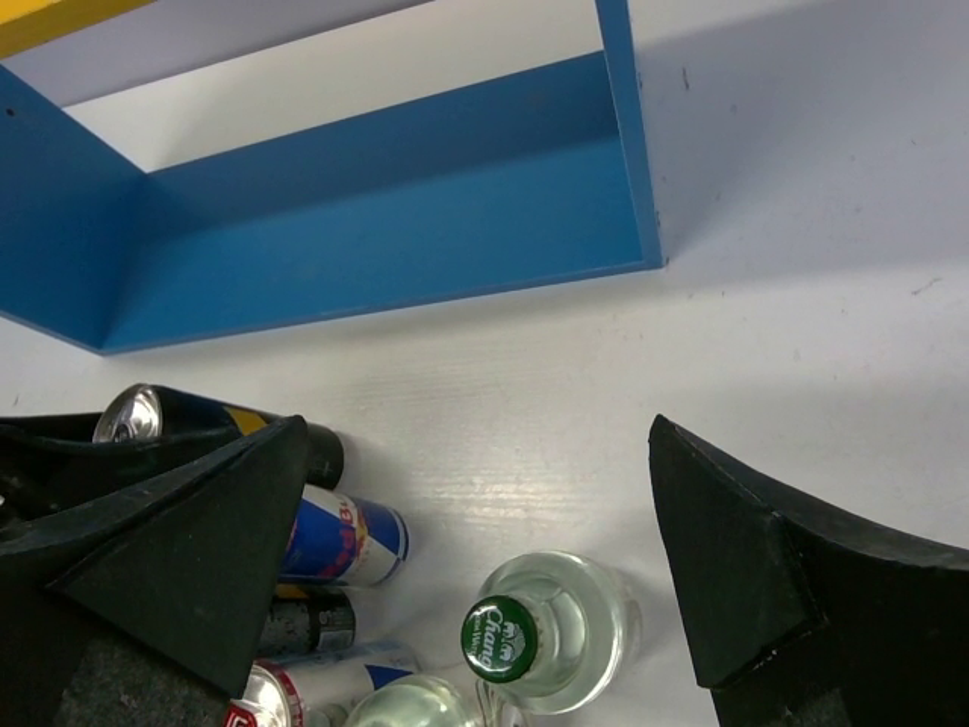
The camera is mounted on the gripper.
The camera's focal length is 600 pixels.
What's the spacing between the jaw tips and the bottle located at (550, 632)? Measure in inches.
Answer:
3.7 in
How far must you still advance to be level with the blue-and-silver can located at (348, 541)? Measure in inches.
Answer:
2.0 in
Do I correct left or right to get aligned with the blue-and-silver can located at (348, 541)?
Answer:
left
